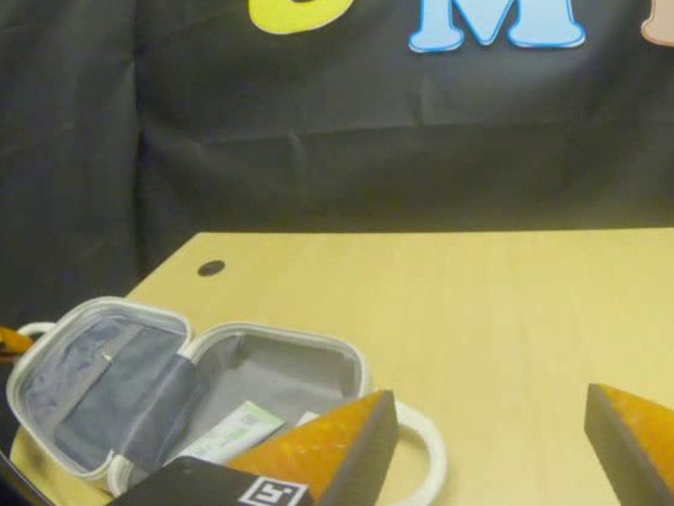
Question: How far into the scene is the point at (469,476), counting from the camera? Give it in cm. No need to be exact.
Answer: ~28 cm.

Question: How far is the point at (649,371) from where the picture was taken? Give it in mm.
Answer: ~299 mm.

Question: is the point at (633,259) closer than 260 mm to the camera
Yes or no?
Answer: No.

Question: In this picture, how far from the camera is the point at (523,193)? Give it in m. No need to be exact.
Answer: ~0.72 m.

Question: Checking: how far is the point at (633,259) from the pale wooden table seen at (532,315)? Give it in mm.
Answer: ~229 mm.

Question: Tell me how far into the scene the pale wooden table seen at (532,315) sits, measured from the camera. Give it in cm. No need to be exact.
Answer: ~43 cm.

